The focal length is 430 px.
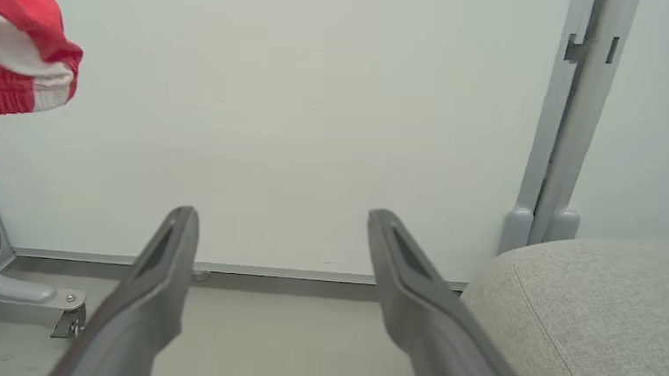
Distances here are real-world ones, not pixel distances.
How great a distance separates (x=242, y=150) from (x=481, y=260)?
0.444 metres

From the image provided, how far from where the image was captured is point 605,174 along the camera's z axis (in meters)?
0.695

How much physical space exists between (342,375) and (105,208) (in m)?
0.509

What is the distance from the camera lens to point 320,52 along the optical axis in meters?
0.616

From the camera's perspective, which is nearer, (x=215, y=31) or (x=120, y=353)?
(x=120, y=353)

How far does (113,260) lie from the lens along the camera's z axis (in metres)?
0.795

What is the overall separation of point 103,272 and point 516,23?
86.7 centimetres

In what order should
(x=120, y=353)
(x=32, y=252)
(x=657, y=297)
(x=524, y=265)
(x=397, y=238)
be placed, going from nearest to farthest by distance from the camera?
(x=120, y=353) < (x=397, y=238) < (x=657, y=297) < (x=524, y=265) < (x=32, y=252)

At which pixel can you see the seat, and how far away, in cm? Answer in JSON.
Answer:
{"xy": [661, 361], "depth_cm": 31.2}

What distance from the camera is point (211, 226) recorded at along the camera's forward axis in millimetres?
748

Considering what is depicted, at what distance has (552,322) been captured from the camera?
366 millimetres

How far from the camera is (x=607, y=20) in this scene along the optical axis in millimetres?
603

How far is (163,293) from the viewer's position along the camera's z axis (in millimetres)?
80

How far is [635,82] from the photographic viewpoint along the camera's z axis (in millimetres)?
633

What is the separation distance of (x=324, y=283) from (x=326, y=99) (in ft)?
1.327

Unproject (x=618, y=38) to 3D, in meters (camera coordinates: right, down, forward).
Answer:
(0.371, -0.196, 0.612)

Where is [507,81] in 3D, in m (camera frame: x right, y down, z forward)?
(0.238, -0.148, 0.636)

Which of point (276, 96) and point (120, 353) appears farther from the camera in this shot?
point (276, 96)
